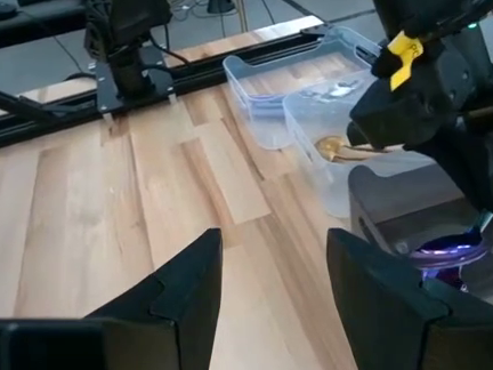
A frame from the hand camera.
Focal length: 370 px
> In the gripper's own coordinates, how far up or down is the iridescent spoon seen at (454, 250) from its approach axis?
down: 8.5 cm
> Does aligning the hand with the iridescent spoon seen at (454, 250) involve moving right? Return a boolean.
true
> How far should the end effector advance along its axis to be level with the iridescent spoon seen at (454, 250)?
13.1 cm
